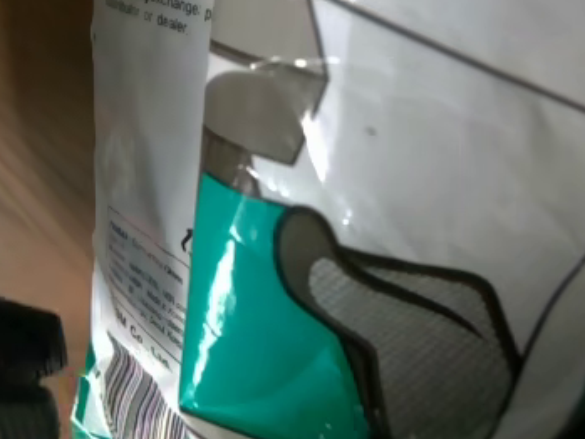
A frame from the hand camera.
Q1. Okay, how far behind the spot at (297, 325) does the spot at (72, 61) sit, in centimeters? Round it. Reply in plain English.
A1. Around 7 centimeters, I think.

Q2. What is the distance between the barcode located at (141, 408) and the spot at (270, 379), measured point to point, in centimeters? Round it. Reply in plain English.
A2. 7 centimeters

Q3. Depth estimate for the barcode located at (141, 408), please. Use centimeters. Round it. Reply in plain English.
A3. The barcode located at (141, 408) sits about 13 centimeters away.

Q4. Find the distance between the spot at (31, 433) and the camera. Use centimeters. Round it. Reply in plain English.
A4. It's roughly 10 centimeters from the lens.

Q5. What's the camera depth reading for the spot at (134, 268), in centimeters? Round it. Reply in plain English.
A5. I'd estimate 12 centimeters.

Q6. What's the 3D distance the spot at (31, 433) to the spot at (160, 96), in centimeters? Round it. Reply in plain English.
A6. Estimated: 7 centimeters.

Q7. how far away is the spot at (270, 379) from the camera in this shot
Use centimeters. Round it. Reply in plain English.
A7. It's about 8 centimeters away.

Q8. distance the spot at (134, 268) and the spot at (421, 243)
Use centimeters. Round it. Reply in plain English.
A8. ~7 centimeters

